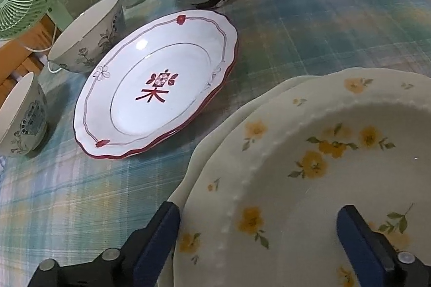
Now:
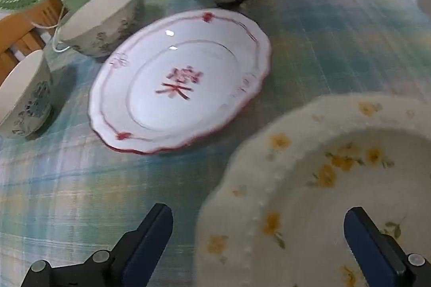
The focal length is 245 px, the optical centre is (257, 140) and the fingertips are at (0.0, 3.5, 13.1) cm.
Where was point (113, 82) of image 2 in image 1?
[96, 94]
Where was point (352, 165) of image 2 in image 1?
[344, 151]
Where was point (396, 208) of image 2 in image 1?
[402, 196]
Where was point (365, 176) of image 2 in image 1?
[361, 161]
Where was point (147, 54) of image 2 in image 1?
[127, 64]
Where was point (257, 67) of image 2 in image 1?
[224, 60]
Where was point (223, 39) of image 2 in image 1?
[195, 38]
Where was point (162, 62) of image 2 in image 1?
[141, 69]
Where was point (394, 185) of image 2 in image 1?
[397, 168]
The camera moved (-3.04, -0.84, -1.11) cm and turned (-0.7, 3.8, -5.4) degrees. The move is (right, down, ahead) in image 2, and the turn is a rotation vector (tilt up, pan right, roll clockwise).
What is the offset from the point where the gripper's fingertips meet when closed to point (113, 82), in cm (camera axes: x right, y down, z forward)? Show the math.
In image 1: (96, 94)
Lens distortion: too large to triangulate
Depth by eye ≈ 21.3 cm
Right of the camera ≈ -14.6 cm
Down from the camera ≈ -5.9 cm
From the fingertips = (right, down, depth) − fingertips = (-14.6, -5.9, 21.3) − (0.0, 3.5, 13.1) = (-14.6, -9.4, 8.2) cm
Would the fingertips close on that exact spot? no
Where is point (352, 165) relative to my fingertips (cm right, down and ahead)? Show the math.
In image 1: (344, 151)
Lens distortion: too large to triangulate
Depth by eye ≈ 14.8 cm
Right of the camera ≈ 6.1 cm
Down from the camera ≈ 1.6 cm
From the fingertips = (right, down, depth) − fingertips = (6.1, 1.6, 14.8) − (0.0, 3.5, 13.1) = (6.1, -1.9, 1.7) cm
Would the fingertips close on that exact spot? no
